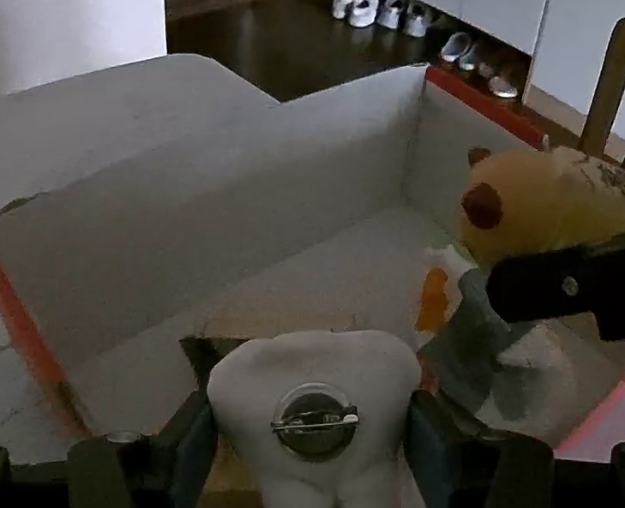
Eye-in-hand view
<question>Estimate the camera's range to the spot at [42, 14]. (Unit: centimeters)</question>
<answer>114.7cm</answer>
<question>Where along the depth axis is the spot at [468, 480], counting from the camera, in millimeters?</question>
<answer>101mm</answer>
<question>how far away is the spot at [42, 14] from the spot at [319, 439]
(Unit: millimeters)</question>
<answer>1262mm</answer>
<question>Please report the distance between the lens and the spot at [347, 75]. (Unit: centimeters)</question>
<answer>219.7cm</answer>
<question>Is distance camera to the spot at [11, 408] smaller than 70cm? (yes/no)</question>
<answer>Yes</answer>
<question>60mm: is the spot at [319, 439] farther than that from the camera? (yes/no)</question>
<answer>Yes</answer>
